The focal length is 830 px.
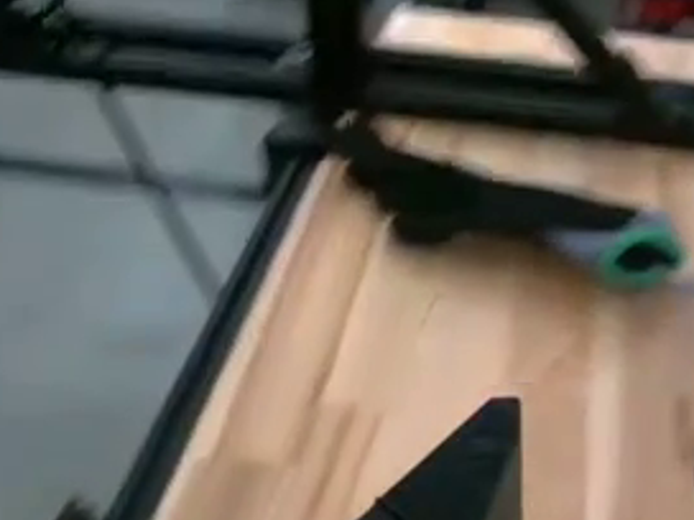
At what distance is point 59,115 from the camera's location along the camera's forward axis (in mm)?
2067

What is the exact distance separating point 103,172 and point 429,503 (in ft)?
5.948

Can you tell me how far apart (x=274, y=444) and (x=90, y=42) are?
0.396m

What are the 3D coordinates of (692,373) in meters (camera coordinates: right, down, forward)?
(0.181, 0.060, 0.407)

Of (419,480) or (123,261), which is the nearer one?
(419,480)

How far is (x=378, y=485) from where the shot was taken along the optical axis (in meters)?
0.372

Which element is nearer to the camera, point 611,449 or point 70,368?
point 611,449

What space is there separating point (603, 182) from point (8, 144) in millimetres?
1696

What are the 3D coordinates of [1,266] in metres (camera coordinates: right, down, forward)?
(-0.610, 0.015, 1.678)

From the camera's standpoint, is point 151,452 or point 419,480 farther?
point 151,452

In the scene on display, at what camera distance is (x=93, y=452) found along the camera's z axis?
1.339 meters

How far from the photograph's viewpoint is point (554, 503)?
356 millimetres

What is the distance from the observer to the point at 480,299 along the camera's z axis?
1.511ft

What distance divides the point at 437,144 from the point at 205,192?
123.4 cm

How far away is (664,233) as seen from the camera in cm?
42.4

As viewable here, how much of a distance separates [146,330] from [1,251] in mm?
367

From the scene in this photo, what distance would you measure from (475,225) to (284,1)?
2.152 m

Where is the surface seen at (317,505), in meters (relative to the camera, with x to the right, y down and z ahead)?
(-0.011, 0.108, 0.367)

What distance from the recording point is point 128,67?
2.114ft

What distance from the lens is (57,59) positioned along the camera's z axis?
25.71 inches

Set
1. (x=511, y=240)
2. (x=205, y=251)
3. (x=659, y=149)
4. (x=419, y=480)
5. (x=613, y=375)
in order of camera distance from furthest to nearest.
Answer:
(x=205, y=251) > (x=659, y=149) > (x=511, y=240) > (x=613, y=375) > (x=419, y=480)

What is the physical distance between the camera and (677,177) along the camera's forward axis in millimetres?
540

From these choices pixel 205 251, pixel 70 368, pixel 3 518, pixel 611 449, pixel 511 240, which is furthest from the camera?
pixel 205 251
